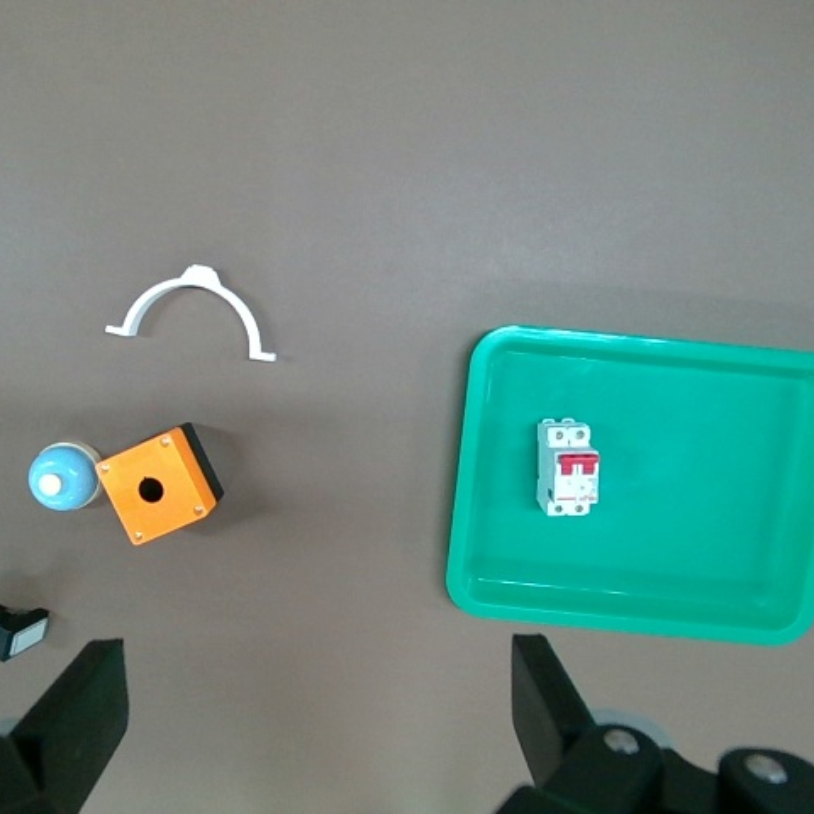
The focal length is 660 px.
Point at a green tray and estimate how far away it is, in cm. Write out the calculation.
Location: (721, 441)
Edge pixels: (639, 631), (666, 340)
Size in the image = √((666 − 639)² + (631 − 340)²) = 292 px
Physical size ≈ 26.2 cm
Depth = focal length × physical size / size in the image = 660 × 26.2 / 292 = 59.2 cm
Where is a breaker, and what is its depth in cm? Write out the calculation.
Location: (567, 492)
Edge pixels: (567, 515), (569, 418)
Size in the image = √((569 − 567)² + (515 − 418)²) = 97 px
Physical size ≈ 8.3 cm
Depth = focal length × physical size / size in the image = 660 × 8.3 / 97 = 56.5 cm
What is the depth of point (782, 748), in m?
0.628
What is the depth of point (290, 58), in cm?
55.4
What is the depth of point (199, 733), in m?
0.651
